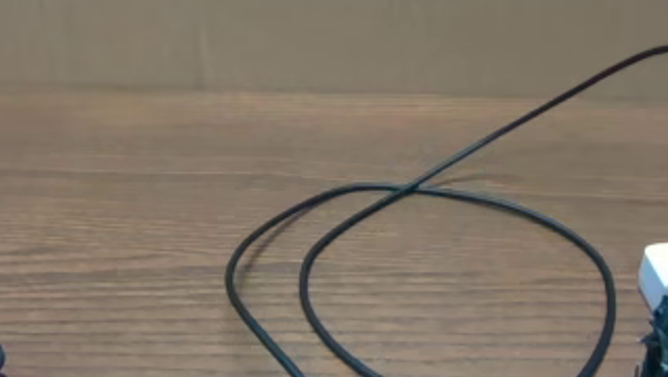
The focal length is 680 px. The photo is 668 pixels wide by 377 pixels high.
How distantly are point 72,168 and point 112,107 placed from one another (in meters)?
0.112

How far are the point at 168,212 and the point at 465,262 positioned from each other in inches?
7.89

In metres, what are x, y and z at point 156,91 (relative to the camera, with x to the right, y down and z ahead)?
(-0.172, -0.094, 0.647)

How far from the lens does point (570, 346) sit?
0.364m

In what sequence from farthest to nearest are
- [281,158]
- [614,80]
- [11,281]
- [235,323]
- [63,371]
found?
[614,80]
[281,158]
[11,281]
[235,323]
[63,371]

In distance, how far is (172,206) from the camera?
47.5 centimetres

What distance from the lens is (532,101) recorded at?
24.48 inches

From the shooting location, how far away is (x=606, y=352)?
0.359m

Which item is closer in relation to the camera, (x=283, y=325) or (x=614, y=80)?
(x=283, y=325)

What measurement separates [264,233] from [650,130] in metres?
0.345

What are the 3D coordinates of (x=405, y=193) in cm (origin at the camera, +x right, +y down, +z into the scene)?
(5.0, 0.3, 48.7)

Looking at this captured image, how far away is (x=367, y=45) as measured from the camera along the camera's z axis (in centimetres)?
61.6

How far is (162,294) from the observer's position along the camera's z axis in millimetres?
395

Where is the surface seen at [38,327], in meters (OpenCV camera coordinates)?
(-0.160, 0.075, 0.372)

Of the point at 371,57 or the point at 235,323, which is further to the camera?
the point at 371,57

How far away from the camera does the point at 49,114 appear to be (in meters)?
0.606

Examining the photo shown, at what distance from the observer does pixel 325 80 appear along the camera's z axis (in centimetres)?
63.6

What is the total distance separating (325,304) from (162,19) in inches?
13.97

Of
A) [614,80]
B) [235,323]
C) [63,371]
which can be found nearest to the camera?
[63,371]

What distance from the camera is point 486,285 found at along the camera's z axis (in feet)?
1.325

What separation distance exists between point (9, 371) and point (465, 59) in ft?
1.455

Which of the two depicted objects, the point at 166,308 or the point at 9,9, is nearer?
the point at 166,308

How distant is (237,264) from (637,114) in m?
0.388
